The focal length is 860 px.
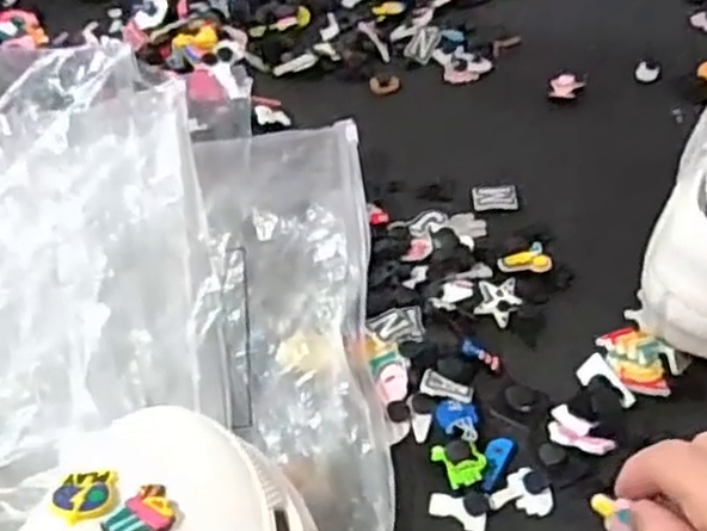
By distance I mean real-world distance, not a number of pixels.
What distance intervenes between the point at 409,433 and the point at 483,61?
368mm

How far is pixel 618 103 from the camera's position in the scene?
660mm

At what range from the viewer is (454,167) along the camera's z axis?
599 millimetres

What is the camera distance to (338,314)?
1.467 feet

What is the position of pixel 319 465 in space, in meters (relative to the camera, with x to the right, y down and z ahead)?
(-0.016, 0.092, 0.387)

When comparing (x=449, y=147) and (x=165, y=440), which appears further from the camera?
(x=449, y=147)

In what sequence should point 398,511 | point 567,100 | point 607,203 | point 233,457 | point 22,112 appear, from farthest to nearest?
point 567,100 > point 607,203 > point 22,112 > point 398,511 > point 233,457

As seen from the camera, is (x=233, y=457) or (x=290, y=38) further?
(x=290, y=38)

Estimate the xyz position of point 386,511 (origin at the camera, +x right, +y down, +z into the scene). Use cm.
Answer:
(1.5, 10.9, 37.1)

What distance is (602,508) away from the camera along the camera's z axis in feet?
1.207

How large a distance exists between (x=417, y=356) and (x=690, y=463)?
6.11 inches

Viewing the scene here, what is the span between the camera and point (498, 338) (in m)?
0.472

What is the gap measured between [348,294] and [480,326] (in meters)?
0.077

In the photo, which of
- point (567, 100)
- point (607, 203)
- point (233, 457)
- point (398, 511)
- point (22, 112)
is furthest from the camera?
point (567, 100)

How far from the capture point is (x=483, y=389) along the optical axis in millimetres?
446

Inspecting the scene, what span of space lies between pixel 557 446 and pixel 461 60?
372mm

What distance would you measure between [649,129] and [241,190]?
298 millimetres

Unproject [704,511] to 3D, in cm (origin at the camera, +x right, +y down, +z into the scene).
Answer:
(12.7, 8.9, 30.8)

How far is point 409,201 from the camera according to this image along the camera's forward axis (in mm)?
565

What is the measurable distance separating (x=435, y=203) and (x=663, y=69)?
241 mm

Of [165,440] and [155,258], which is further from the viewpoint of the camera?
[155,258]

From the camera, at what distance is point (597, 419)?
41.9cm

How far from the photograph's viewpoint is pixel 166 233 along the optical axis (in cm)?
47.0
